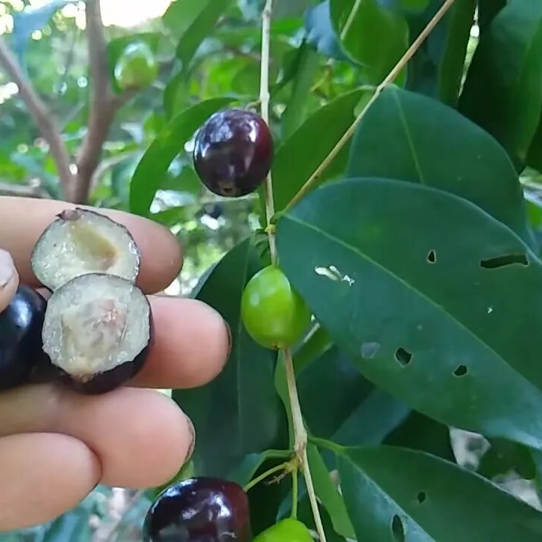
[INFO] the green unripe fruit at x=274, y=309 / the dark purple fruit at x=98, y=332 distance (centimetres): 3.6
[INFO] the green leaf at x=453, y=320 distance to camera (centimetres): 25.6
[INFO] the spot at x=528, y=330 z distance from camera (centimetres): 25.0
[INFO] depth to the dark purple fruit at x=98, y=332 (centimetres): 26.9
[INFO] camera range to the green unripe fruit at x=274, y=309 (centimetres): 26.3
